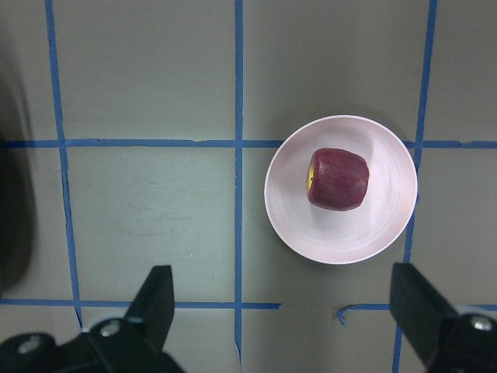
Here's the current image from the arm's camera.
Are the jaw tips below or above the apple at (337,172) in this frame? In the frame, the jaw tips are below the apple at (337,172).
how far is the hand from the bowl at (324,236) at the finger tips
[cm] 36.0 centimetres away.
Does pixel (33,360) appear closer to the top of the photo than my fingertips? No.
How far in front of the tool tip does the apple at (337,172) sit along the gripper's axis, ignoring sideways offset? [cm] 26.5 centimetres or so.
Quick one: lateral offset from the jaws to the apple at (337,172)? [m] It's 0.077 metres right.
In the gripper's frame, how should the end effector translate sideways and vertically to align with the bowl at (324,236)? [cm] Move the gripper 7.9 centimetres right and 10.4 centimetres down.
